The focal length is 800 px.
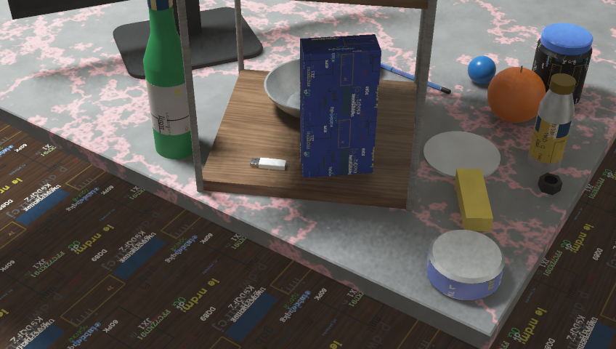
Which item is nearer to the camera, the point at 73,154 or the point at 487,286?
the point at 487,286

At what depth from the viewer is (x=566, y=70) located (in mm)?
1136

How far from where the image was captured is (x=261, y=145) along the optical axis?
1.083 m

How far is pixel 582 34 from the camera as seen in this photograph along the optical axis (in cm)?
114.3

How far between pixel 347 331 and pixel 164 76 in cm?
85.5

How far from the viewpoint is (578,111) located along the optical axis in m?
1.180

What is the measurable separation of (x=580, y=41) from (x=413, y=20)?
341 millimetres

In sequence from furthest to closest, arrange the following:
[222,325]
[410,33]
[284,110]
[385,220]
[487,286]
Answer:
1. [222,325]
2. [410,33]
3. [284,110]
4. [385,220]
5. [487,286]

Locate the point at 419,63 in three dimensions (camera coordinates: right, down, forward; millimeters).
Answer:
(164, -163, 1182)

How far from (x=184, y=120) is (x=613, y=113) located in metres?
0.622

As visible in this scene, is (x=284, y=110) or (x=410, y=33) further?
(x=410, y=33)

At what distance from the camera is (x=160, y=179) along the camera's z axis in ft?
3.453

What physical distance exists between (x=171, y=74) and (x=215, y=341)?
80.7 centimetres

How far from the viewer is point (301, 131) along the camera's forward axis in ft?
3.340

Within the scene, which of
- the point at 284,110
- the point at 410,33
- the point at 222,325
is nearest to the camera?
the point at 284,110

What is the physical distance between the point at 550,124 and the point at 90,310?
3.617 feet

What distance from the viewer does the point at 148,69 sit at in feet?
3.305

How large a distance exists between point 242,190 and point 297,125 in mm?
146

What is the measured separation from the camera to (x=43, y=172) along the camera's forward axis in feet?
6.847

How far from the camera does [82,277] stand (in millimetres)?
1799

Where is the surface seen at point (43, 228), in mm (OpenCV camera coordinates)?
(-631, 129, 1922)

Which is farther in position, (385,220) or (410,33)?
(410,33)

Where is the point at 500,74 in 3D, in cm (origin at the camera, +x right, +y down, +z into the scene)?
(27.1, -14.0, 113.1)
